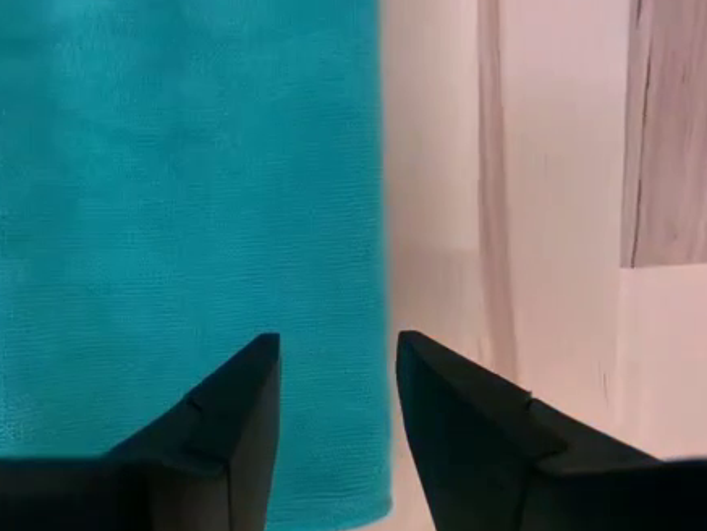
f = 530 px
- For this photo, is the spot at pixel 350,122 or the spot at pixel 594,267 closer to the camera? Use a full sentence.
- From the camera's viewpoint, the closer of the spot at pixel 350,122 and the spot at pixel 594,267 is the spot at pixel 350,122.
- Work out how far the spot at pixel 86,94 is from the camera's viewpoint. Use a full sentence.
- The spot at pixel 86,94 appears at a camera distance of 126 millimeters.
- How far does the camera sit from the spot at pixel 206,28? Use a full sentence.
- The spot at pixel 206,28 lies at roughly 129 millimeters from the camera.
- If I'm looking through this camera, how far away is the spot at pixel 667,162? Use a full sentence.
- The camera sees the spot at pixel 667,162 at a depth of 165 millimeters.
- Given the spot at pixel 253,230 and the spot at pixel 562,428, return the one closer to the camera. Use a full sentence.
- Depth-wise, of the spot at pixel 253,230 and the spot at pixel 562,428, the nearer is the spot at pixel 562,428.
- Tell me how far it is between the spot at pixel 594,267 and the spot at pixel 350,122. Use a full sentence.
- Measured in 3D, the distance from the spot at pixel 594,267 to the spot at pixel 350,122 is 87 millimeters.
